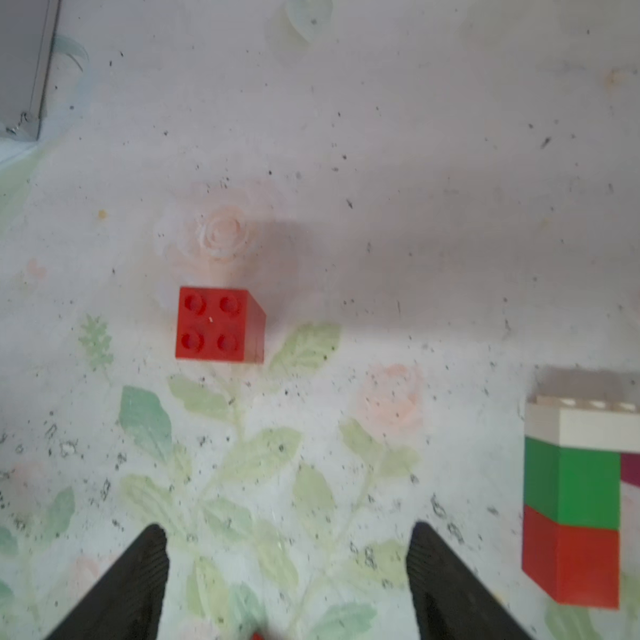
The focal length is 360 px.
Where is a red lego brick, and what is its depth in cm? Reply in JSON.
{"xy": [220, 327], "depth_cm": 16.5}
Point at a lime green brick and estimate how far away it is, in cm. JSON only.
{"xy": [572, 478], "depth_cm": 19.4}
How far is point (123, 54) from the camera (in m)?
0.26
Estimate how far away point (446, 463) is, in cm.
22.8
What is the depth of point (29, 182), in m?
0.26
